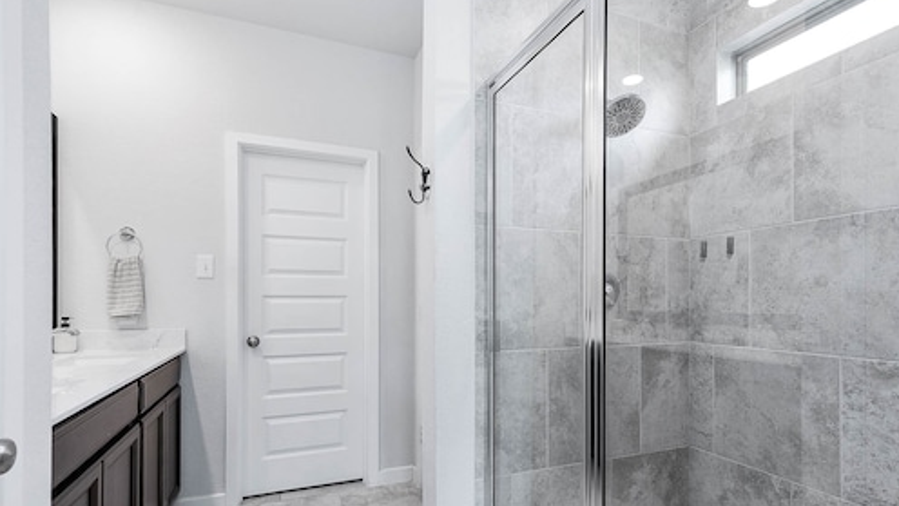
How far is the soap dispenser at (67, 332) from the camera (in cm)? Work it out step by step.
Opposite edges: (65, 316), (65, 354)
True size ≈ 18.5 cm
Size in pixels = 354 − 316 = 38 px
Focal length ≈ 450 px
Distance = focal length × true size / size in pixels = 450 × 18.5 / 38 = 219.1 cm
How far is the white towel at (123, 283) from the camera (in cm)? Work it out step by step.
Opposite edges: (125, 257), (127, 318)
True size ≈ 31.0 cm
Size in pixels = √((127 − 125)² + (318 − 257)²) = 61 px
Distance = focal length × true size / size in pixels = 450 × 31.0 / 61 = 228.7 cm
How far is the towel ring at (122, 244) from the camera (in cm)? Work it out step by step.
Opposite edges: (106, 244), (142, 244)
True size ≈ 19.0 cm
Size in pixels = 142 − 106 = 36 px
Distance = focal length × true size / size in pixels = 450 × 19.0 / 36 = 237.5 cm
